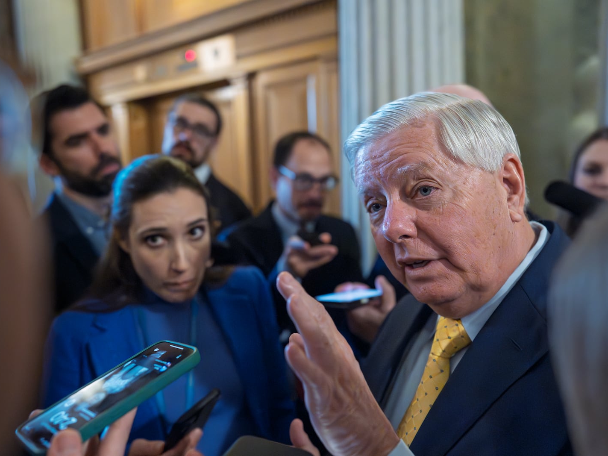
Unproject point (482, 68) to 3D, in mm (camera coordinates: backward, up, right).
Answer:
(-2968, 964, 1077)

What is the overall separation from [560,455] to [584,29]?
267 cm

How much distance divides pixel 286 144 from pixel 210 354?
1.60 metres

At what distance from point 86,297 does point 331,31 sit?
2.84m

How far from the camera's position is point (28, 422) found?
769 millimetres

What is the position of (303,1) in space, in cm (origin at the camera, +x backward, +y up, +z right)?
(-357, 165, 0)

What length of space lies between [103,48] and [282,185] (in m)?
3.65

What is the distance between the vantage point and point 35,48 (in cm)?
524

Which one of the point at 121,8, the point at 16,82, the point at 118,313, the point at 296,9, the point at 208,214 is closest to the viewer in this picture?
the point at 16,82

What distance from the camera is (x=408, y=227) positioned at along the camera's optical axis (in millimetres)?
972

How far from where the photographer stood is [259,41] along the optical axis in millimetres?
4037

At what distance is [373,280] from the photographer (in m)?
2.00

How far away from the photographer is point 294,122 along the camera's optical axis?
4062 millimetres

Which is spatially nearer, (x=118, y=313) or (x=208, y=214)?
(x=118, y=313)

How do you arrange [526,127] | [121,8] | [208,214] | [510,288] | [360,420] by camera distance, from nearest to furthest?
[360,420]
[510,288]
[208,214]
[526,127]
[121,8]

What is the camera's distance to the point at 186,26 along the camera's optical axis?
174 inches

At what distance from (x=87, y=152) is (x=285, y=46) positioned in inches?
89.0

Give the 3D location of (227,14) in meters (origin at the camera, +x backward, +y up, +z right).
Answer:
(-4.11, 1.79, -0.64)

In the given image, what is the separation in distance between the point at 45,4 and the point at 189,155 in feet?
13.0

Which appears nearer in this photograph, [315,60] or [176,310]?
[176,310]

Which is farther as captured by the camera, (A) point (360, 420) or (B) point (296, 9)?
(B) point (296, 9)

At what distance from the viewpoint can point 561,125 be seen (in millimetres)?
2869

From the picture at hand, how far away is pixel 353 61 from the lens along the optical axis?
301 cm
